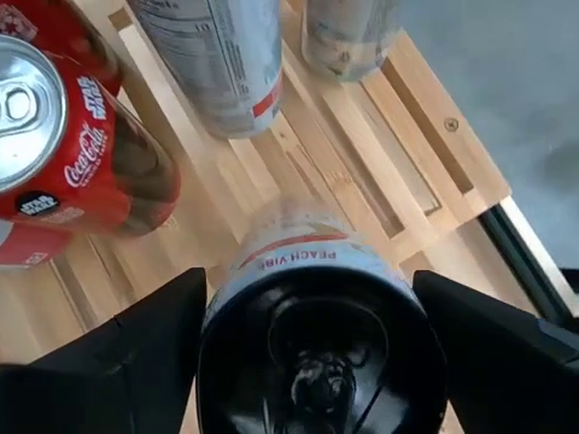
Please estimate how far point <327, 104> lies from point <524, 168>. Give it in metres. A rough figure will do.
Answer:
Just about 1.28 meters.
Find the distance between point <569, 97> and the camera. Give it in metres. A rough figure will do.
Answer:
1.32 meters, roughly.
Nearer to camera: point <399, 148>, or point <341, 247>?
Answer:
Looks like point <341, 247>.
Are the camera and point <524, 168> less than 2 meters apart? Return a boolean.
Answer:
True
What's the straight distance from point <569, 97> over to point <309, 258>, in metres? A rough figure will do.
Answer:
Roughly 1.60 meters in a straight line.
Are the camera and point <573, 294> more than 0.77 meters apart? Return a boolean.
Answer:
False
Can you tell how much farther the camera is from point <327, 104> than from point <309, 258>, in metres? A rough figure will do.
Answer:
My estimate is 0.16 meters.
